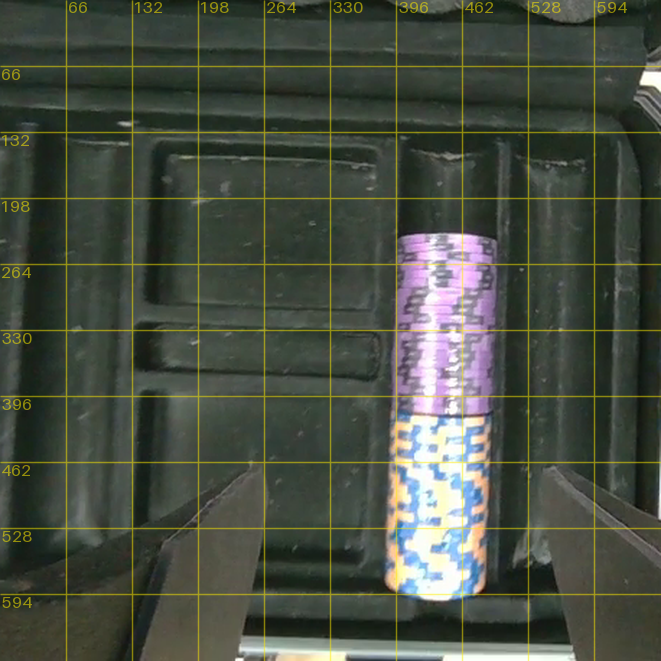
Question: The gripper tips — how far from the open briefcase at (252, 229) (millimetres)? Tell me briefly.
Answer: The open briefcase at (252, 229) is 159 mm away.

